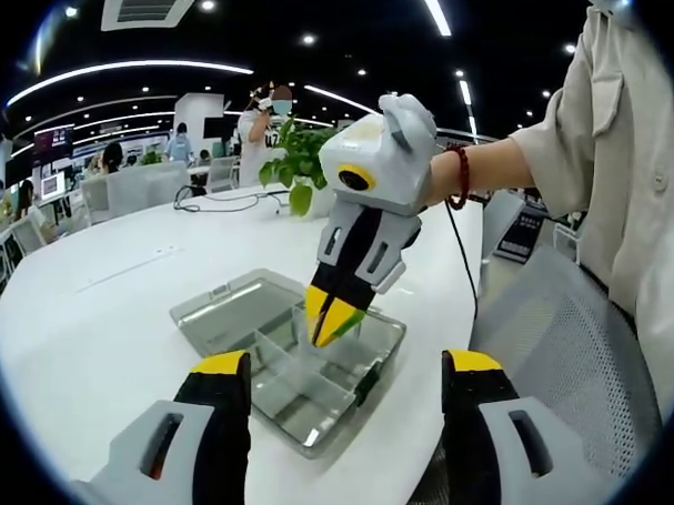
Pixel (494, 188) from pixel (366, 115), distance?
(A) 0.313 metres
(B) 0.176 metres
(B)
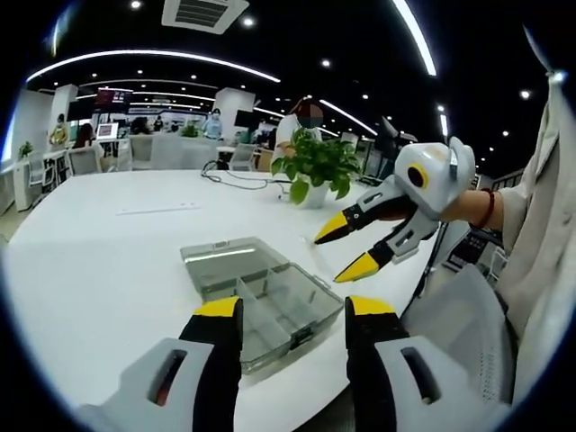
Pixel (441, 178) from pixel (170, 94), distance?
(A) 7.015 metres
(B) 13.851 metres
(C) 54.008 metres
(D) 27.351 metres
(A)
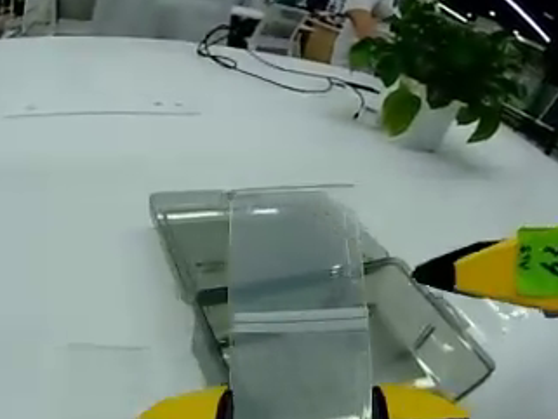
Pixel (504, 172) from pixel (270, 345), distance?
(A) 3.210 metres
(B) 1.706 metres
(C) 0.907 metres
(C)
